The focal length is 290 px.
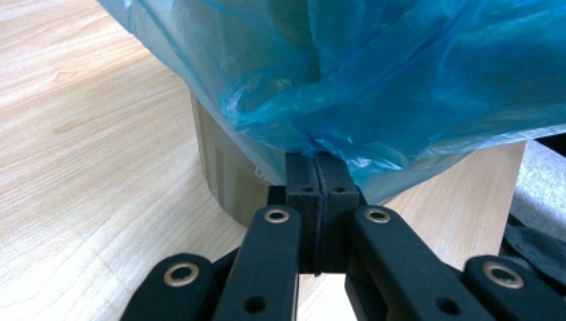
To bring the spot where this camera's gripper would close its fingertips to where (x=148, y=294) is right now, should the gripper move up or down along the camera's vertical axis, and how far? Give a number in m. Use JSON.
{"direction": "down", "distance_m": 0.018}

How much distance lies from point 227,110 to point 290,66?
0.028 metres

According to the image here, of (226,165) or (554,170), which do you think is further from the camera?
(554,170)

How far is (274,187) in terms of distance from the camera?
9.6 cm

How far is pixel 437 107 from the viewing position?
0.086 meters

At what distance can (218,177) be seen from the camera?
197 millimetres

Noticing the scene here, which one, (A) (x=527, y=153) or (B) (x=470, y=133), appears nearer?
(B) (x=470, y=133)

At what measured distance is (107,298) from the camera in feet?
0.577

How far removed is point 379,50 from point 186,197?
18.9cm

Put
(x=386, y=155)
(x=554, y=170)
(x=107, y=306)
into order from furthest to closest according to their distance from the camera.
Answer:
(x=554, y=170)
(x=107, y=306)
(x=386, y=155)

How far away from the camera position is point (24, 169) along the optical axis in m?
0.211

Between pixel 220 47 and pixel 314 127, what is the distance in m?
0.039

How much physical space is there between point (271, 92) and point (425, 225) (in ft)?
0.749

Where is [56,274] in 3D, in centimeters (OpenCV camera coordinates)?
(-13.9, 7.1, 17.7)

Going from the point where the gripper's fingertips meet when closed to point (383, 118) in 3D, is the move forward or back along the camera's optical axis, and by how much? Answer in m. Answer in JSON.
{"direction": "back", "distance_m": 0.020}

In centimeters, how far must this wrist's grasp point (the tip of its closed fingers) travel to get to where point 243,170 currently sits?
6.3

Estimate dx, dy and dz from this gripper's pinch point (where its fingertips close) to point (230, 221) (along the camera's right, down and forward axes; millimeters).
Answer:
(-50, 40, 110)

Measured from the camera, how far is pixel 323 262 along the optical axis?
86 millimetres

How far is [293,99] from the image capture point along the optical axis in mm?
91

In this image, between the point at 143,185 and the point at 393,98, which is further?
the point at 143,185

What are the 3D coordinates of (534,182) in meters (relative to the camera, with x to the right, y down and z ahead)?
(1.098, 0.097, 1.244)

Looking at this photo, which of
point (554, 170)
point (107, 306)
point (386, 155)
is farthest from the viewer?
point (554, 170)

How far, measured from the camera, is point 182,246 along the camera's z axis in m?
0.204

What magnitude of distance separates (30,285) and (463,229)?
335mm

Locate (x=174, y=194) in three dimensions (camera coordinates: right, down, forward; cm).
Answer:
(-8.4, 2.7, 22.5)

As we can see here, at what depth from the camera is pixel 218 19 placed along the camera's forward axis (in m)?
0.083

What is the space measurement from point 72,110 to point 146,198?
11.1 centimetres
